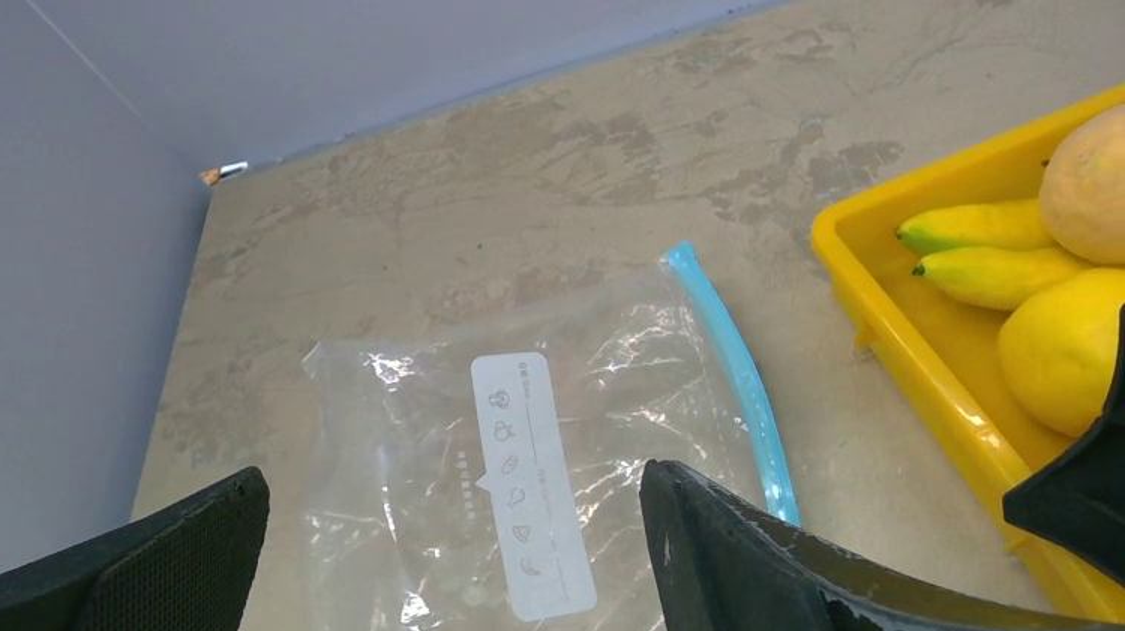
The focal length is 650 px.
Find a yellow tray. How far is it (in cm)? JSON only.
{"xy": [968, 397], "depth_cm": 28.4}
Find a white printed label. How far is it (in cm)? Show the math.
Location: (527, 486)
Edge pixels: (497, 356), (553, 617)
Size in the image = sqrt((553 - 497)^2 + (617 - 356)^2) = 267 px
Real size: about 12.6 cm
Distance from the camera = focal length * real size / size in the image = 650 * 12.6 / 267 = 30.7 cm
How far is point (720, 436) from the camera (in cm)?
38.0
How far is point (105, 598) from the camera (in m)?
0.08
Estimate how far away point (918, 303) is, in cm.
37.4
